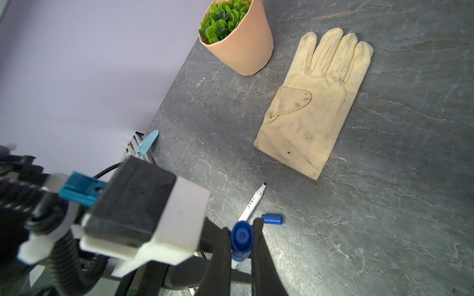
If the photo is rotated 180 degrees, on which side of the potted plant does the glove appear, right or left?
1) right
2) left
2
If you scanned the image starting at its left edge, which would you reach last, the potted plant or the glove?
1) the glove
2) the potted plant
1
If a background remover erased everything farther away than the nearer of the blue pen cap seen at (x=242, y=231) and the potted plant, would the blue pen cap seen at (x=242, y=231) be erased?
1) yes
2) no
2
